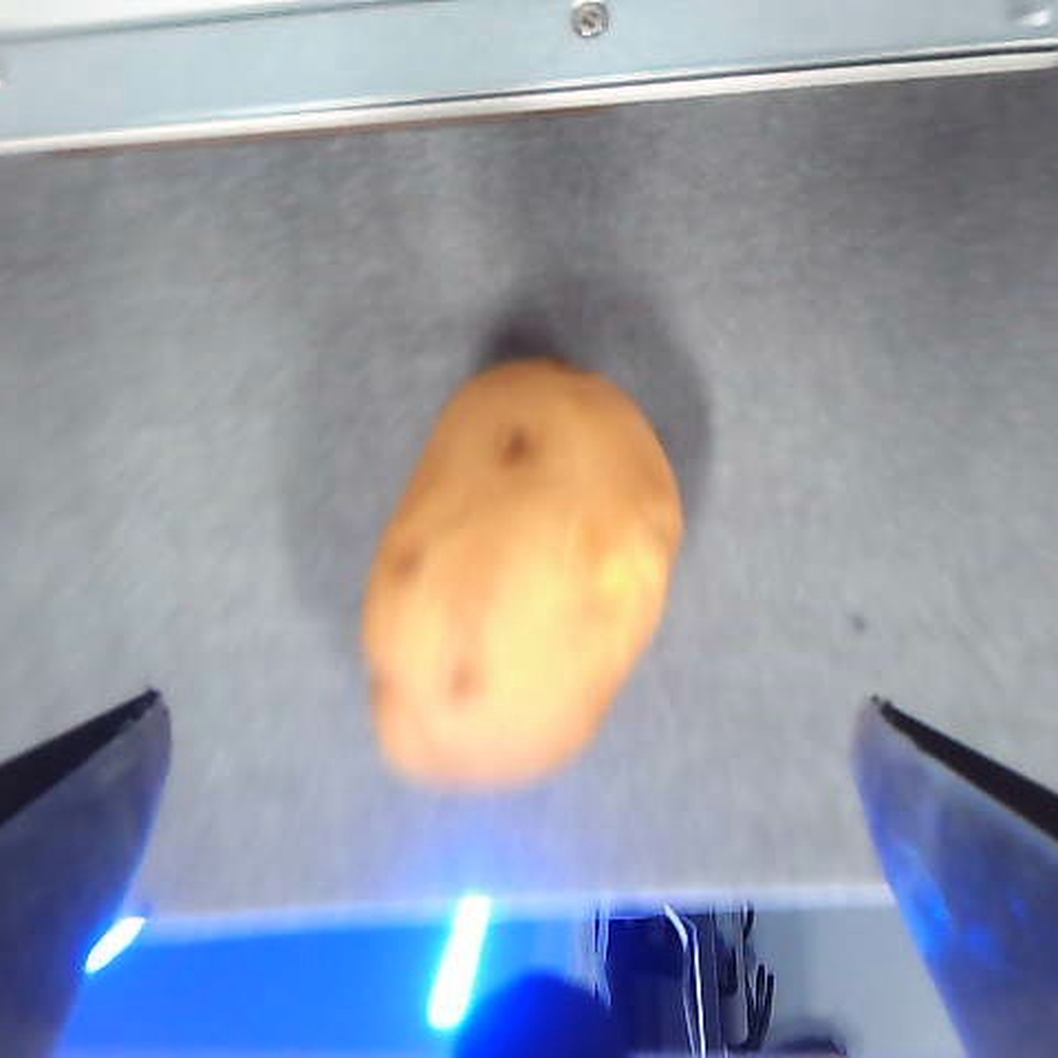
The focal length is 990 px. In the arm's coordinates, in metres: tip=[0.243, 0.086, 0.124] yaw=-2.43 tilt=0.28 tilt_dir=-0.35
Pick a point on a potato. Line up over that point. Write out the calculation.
Potato: at (527, 549)
Spot straight below the gripper: (570, 617)
Error right in the picture ≈ -0.010 m
Error up in the picture ≈ 0.013 m
Picture right, in the arm's axes = (cos(yaw), sin(yaw)) = (cos(-2.43), sin(-2.43)) = (-0.757, -0.653)
Picture up, in the arm's axes = (-sin(yaw), cos(yaw)) = (0.653, -0.757)
Move = error right * picture right + error up * picture up = -0.010 * (-0.757, -0.653) + 0.013 * (0.653, -0.757) = (0.016, -0.003) m
Target = tip + move = (0.243, 0.086) + (0.016, -0.003) = (0.259, 0.083) m
Distance to move = sqrt(0.016^2 + (-0.003)^2) = 0.016 m
Already lined up (within 0.02 m)? 0.016 < 0.02, so yes
